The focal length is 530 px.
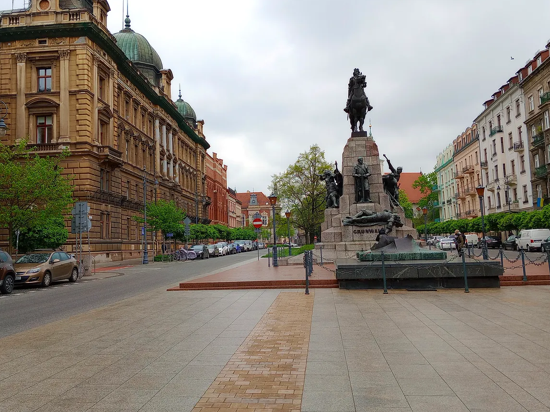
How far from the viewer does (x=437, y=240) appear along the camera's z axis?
54450mm

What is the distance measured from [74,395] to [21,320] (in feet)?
23.0

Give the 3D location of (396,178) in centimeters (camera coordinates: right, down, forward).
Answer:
(619, -143, 2742)

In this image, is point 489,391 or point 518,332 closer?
point 489,391

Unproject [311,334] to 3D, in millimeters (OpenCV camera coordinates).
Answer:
(577, 2073, 8674)

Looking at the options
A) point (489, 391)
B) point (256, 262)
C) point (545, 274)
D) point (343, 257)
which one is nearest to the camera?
point (489, 391)

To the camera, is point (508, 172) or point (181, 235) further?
point (508, 172)

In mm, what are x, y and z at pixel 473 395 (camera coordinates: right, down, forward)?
(1898, 1815, 5258)

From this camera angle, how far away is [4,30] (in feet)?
134

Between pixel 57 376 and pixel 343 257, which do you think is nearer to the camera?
pixel 57 376

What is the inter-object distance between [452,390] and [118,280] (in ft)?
69.2

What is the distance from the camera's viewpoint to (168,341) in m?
8.27

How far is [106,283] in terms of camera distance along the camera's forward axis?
22225 mm

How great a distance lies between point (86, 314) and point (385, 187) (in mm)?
19111

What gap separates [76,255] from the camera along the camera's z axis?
37.1 meters

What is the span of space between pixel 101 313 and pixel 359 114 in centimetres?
1990

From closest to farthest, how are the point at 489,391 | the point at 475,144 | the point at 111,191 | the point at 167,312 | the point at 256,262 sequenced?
the point at 489,391 → the point at 167,312 → the point at 256,262 → the point at 111,191 → the point at 475,144

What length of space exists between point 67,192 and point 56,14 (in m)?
18.4

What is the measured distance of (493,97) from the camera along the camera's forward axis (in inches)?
2633

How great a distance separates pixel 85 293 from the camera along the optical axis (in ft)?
59.8

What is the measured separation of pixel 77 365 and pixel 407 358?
13.7ft

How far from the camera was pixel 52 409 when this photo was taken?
4959mm

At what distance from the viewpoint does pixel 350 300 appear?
13032 mm
